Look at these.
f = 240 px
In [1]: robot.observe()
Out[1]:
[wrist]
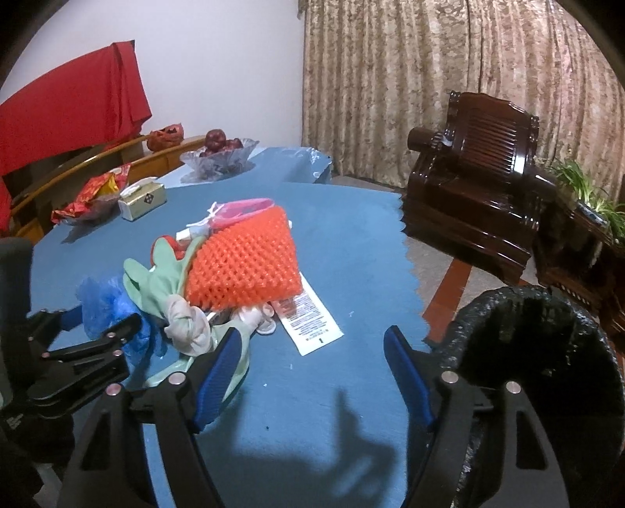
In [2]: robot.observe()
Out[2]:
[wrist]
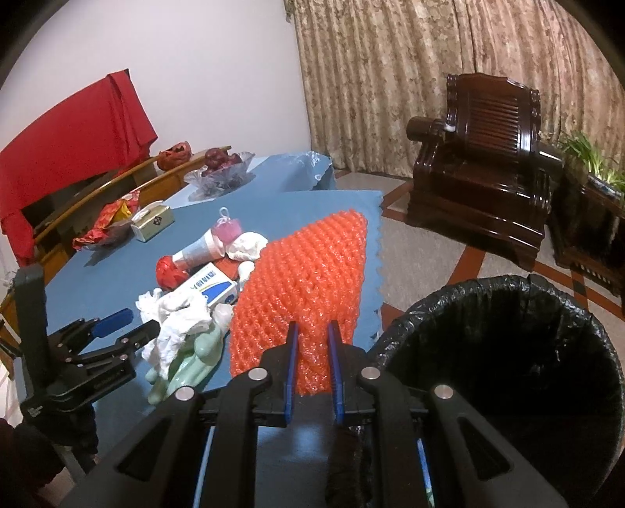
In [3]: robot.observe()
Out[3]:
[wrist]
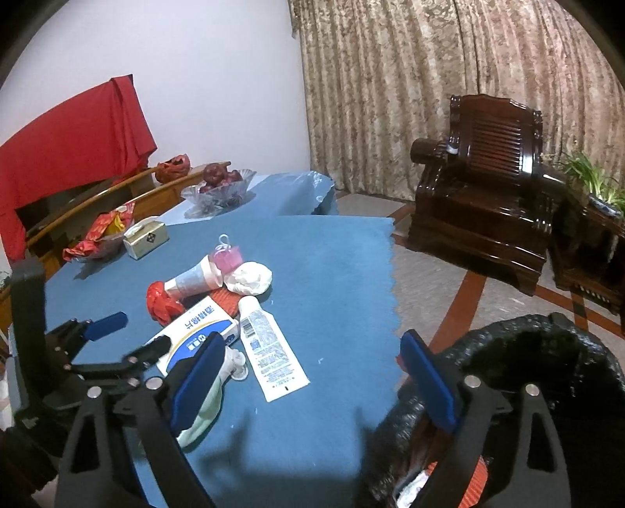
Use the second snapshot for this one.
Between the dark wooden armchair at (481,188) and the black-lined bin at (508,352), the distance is 99.9 cm.
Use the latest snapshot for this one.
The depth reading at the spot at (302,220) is 51.1 cm.
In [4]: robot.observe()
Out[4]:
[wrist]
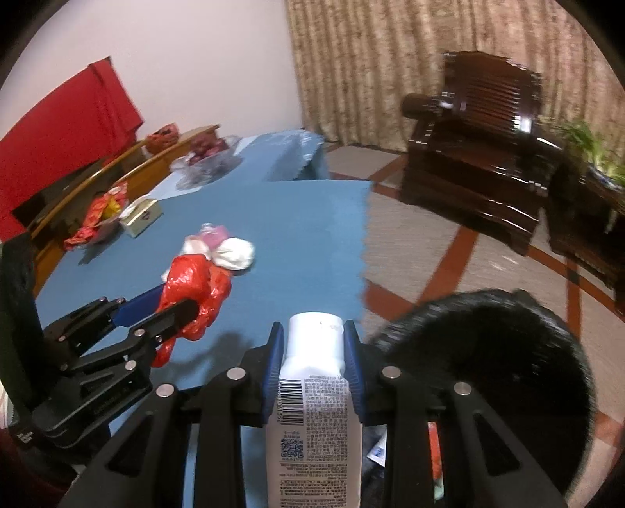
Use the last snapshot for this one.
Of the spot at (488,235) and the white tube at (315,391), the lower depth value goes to the white tube at (315,391).
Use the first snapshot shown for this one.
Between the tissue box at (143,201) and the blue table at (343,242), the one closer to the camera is the blue table.
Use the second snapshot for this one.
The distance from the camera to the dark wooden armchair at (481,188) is 89.8 cm.
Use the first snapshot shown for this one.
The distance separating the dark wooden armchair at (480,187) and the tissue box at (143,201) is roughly 163.9 cm.
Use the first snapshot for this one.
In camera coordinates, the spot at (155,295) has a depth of 17.2 cm.
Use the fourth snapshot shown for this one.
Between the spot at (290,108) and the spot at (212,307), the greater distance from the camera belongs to the spot at (290,108).
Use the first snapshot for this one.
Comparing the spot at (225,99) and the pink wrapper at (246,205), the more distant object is the spot at (225,99).
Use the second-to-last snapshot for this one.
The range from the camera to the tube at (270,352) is 24.5 cm.
